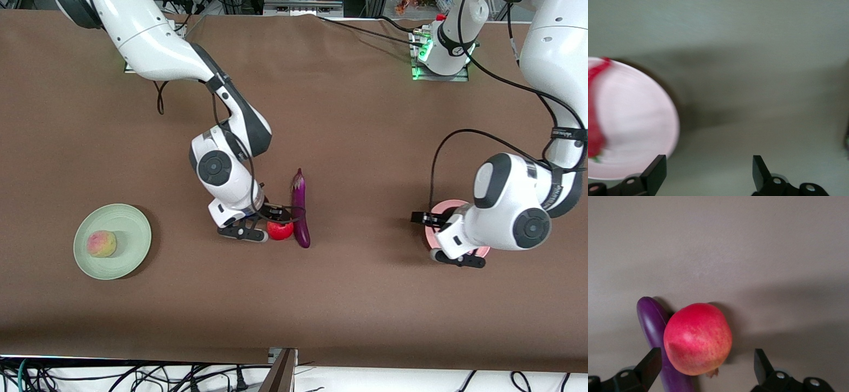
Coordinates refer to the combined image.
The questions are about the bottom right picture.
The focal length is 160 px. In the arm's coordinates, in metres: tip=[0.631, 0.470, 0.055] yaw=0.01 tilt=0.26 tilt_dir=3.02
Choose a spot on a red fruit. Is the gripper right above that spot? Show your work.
Red fruit: pixel (697, 339)
Spot straight below the gripper: (708, 352)
Gap right in the picture ≈ -0.007 m
Gap up in the picture ≈ 0.018 m
Picture right, in the arm's axes = (cos(yaw), sin(yaw)) = (cos(0.01), sin(0.01)) = (1.000, 0.010)
Picture up, in the arm's axes = (-sin(yaw), cos(yaw)) = (-0.010, 1.000)
Move = gap right * picture right + gap up * picture up = -0.007 * (1.000, 0.010) + 0.018 * (-0.010, 1.000) = (-0.007, 0.018) m
New position = tip + move = (0.631, 0.470) + (-0.007, 0.018) = (0.624, 0.488) m
Length of the move = sqrt((-0.007)^2 + 0.018^2) = 0.019 m
Lined up (within 0.02 m)? 0.019 < 0.02, so yes
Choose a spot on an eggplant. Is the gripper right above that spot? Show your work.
Eggplant: pixel (653, 319)
Spot straight below the gripper: (708, 352)
Gap right in the picture ≈ -0.080 m
Gap up in the picture ≈ 0.027 m
Picture right, in the arm's axes = (cos(yaw), sin(yaw)) = (cos(0.01), sin(0.01)) = (1.000, 0.010)
Picture up, in the arm's axes = (-sin(yaw), cos(yaw)) = (-0.010, 1.000)
Move = gap right * picture right + gap up * picture up = -0.080 * (1.000, 0.010) + 0.027 * (-0.010, 1.000) = (-0.080, 0.026) m
New position = tip + move = (0.631, 0.470) + (-0.080, 0.026) = (0.551, 0.496) m
Length of the move = sqrt((-0.080)^2 + 0.026^2) = 0.084 m
Lined up (within 0.02 m)? 0.084 >= 0.02, so no
